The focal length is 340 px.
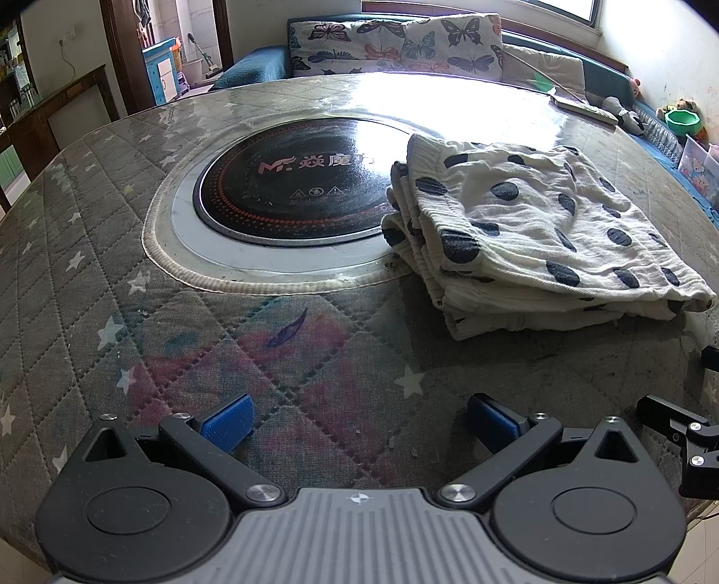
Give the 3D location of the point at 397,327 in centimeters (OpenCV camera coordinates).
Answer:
(2.0, 0.5, 18.3)

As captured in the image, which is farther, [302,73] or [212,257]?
[302,73]

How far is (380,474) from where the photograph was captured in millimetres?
139

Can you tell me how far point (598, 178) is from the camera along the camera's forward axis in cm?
25.1

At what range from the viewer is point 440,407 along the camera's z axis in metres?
0.16

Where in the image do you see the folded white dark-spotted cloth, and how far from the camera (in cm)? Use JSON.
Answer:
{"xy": [539, 224], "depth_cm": 17.5}

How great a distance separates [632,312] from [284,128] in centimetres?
38.9

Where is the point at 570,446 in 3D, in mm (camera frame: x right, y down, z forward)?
(61, 37, 79)

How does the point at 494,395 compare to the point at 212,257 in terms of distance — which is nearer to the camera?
the point at 494,395

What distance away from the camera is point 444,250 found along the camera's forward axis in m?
0.14

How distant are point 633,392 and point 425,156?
0.20 m

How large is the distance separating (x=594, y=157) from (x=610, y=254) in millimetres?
286

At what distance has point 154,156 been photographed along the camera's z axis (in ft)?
1.06

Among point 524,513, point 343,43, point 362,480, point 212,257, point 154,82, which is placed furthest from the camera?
point 154,82

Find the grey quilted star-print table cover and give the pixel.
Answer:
[67, 216]

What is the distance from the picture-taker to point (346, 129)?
336 millimetres

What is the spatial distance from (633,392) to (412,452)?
0.491 ft

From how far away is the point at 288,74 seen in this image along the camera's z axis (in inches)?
52.01

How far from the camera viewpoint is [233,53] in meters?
1.42
